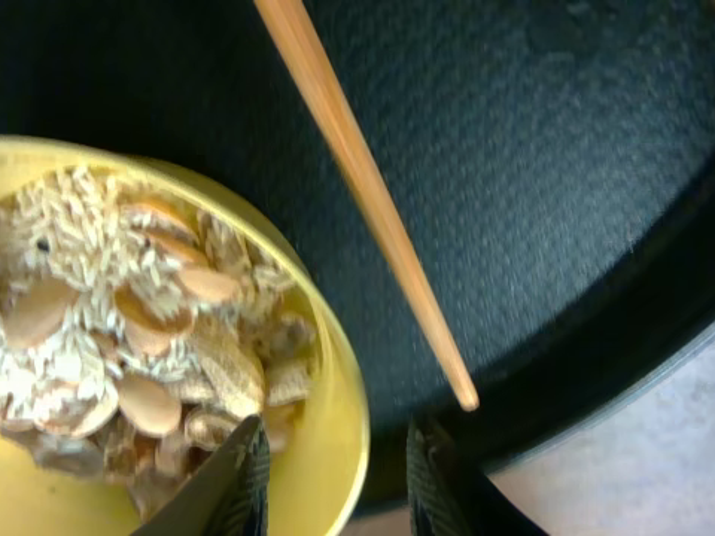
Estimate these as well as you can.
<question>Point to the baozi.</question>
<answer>I don't see the baozi anywhere in the frame.</answer>
<question>How long would a straight line from the beige-brown crumbly food scraps at (119, 328) to the spot at (459, 487) be? Use a full sentence.</question>
<answer>The segment joining the beige-brown crumbly food scraps at (119, 328) and the spot at (459, 487) has a length of 8.9 centimetres.</answer>
<question>how far the spot at (119, 338) from the spot at (531, 416)
Use a full sentence.</question>
<answer>Between the spot at (119, 338) and the spot at (531, 416), the distance is 12.0 centimetres.</answer>
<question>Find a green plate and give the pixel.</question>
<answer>I don't see any green plate in this image.</answer>
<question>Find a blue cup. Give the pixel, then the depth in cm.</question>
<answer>No blue cup in view, so I can't say.</answer>
